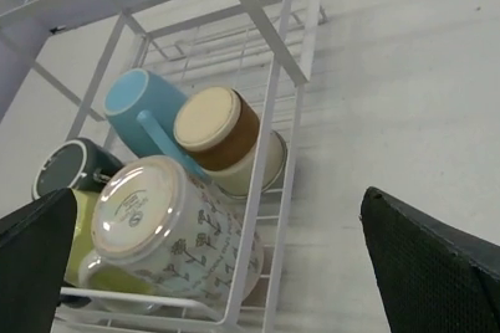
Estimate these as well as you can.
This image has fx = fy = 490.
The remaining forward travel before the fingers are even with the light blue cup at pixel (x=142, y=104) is 216 mm.
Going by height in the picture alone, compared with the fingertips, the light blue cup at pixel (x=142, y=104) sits higher.
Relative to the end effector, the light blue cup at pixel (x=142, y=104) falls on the left.
